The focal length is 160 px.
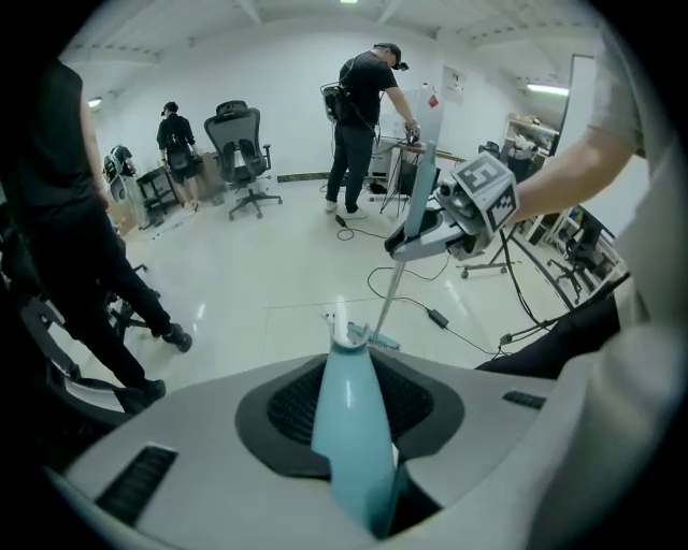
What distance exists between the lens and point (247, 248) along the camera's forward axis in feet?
4.08

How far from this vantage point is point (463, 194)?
0.592 feet

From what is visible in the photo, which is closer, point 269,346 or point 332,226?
point 269,346

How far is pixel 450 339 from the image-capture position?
76.8 centimetres

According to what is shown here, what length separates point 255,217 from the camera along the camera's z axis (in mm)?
1621

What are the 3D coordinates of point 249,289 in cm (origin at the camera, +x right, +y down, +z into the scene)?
(-63.1, 12.2, 96.2)

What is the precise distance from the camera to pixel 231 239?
1.34m

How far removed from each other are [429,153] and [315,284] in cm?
94.4

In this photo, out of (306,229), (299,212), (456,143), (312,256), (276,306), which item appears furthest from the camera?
(456,143)

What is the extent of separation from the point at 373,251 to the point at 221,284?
1.15 meters

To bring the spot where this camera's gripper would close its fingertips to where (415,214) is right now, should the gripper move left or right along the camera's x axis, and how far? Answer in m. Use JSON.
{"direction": "right", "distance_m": 0.082}

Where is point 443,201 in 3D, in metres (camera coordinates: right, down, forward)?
(0.143, -0.103, 0.208)

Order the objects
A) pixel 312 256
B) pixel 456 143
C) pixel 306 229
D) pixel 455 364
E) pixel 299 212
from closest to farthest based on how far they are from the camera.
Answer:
1. pixel 455 364
2. pixel 312 256
3. pixel 306 229
4. pixel 299 212
5. pixel 456 143

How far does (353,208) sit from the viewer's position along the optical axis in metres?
1.62

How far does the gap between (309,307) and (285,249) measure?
1.909 feet

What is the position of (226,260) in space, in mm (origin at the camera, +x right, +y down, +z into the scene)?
(-978, -84, 1139)

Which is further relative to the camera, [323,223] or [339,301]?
[323,223]

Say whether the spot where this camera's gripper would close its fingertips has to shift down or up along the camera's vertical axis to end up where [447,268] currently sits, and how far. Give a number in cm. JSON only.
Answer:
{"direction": "up", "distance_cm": 7.5}

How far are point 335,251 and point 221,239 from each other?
1.15 metres

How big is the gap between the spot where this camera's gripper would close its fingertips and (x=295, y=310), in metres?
0.84

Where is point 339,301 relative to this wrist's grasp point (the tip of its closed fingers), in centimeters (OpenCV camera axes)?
(-5.2, 12.6, 82.6)

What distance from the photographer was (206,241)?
4.339 ft

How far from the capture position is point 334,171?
4.754 feet

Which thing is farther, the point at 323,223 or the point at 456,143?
the point at 456,143

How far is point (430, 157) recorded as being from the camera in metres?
0.15

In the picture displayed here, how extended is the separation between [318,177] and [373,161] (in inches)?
38.52

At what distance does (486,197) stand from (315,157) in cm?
291.6
